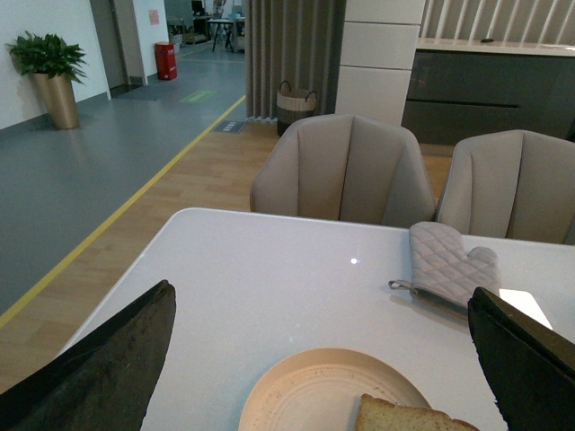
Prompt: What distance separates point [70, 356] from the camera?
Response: Point [70, 356] sits about 0.069 meters away.

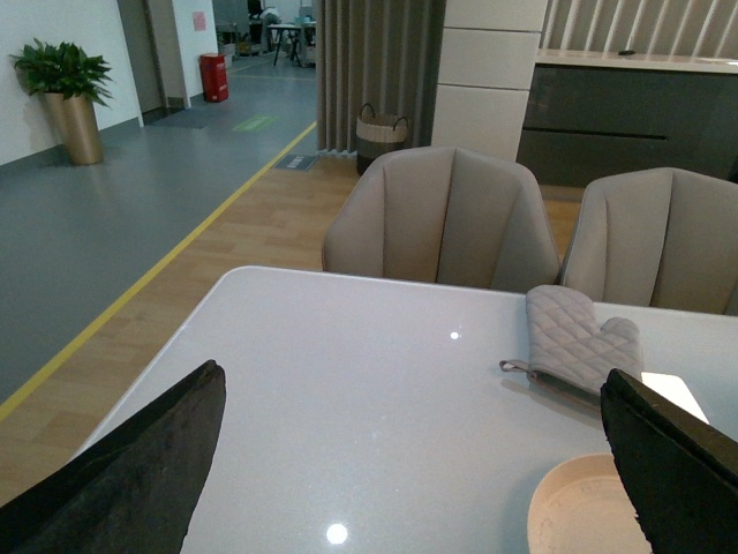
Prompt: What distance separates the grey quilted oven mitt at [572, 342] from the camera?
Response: The grey quilted oven mitt at [572, 342] sits about 0.637 meters away.

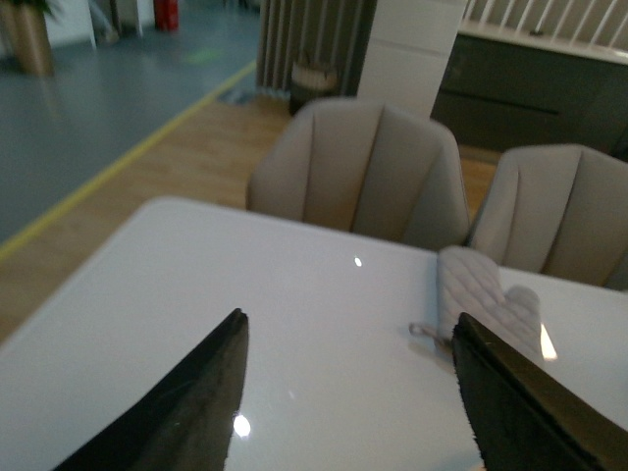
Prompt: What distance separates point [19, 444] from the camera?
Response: Point [19, 444] sits about 0.363 meters away.

